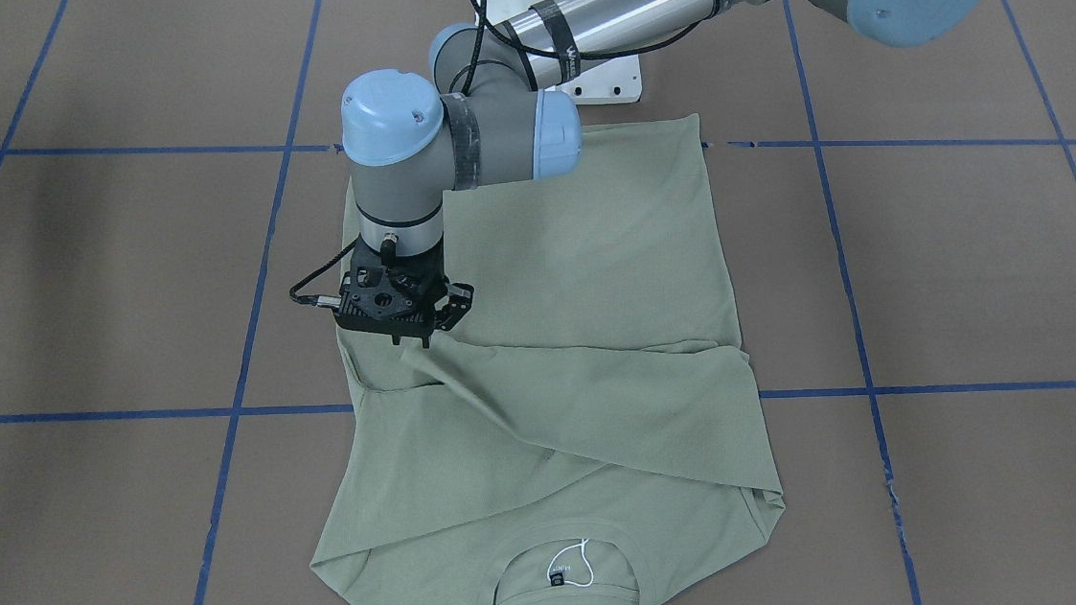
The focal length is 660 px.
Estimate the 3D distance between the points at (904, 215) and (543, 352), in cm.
57.0
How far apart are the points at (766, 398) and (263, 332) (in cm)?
65.2
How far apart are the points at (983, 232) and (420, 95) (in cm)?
83.5
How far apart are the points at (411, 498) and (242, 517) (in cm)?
19.0
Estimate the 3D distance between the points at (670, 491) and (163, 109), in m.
0.934
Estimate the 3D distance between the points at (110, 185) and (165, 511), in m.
0.485
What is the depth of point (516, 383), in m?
0.827
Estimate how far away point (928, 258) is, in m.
0.953
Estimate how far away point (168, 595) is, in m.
0.724
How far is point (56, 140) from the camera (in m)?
0.964
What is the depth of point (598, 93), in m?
1.031
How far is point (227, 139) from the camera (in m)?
0.975
